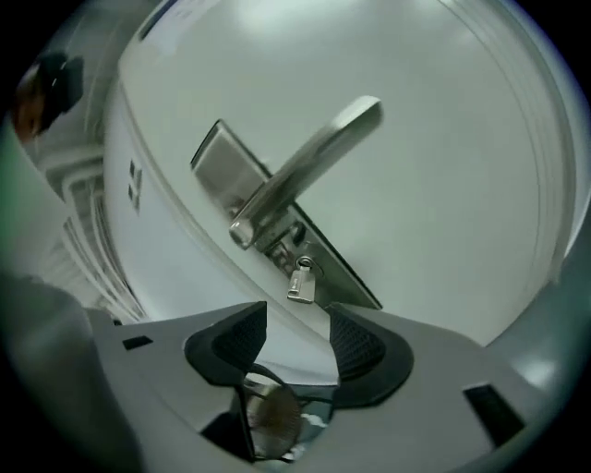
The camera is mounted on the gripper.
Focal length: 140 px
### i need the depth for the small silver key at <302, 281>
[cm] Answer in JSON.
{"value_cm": 13.1}

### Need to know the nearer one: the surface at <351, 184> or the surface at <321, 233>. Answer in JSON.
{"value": "surface at <351, 184>"}

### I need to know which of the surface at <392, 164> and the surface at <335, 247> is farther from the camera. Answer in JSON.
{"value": "surface at <335, 247>"}

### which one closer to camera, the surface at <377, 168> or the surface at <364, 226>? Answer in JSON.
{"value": "surface at <377, 168>"}

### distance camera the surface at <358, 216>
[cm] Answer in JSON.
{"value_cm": 13.7}

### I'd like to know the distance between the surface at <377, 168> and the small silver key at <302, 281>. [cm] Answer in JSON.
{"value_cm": 13.1}

